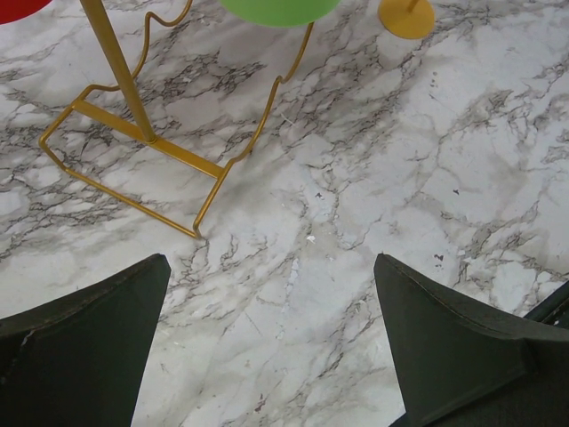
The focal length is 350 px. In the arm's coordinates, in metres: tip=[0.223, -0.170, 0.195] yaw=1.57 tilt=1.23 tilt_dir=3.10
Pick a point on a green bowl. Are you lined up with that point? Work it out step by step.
Green bowl: pixel (285, 18)
Spot straight below the gripper: (258, 307)
Offset right in the picture ≈ 0.006 m
Offset up in the picture ≈ 0.144 m
Picture right, in the arm's axes = (cos(yaw), sin(yaw)) = (cos(1.57), sin(1.57)) = (0.001, 1.000)
Picture up, in the arm's axes = (-sin(yaw), cos(yaw)) = (-1.000, 0.001)
Move = offset right × picture right + offset up × picture up = 0.006 × (0.001, 1.000) + 0.144 × (-1.000, 0.001) = (-0.144, 0.006) m
Goal = tip + move = (0.223, -0.170) + (-0.144, 0.006) = (0.079, -0.164) m
Length of the move = √((-0.144)² + 0.006²) = 0.144 m
Lined up (within 0.02 m)? 0.144 ≥ 0.02, so no
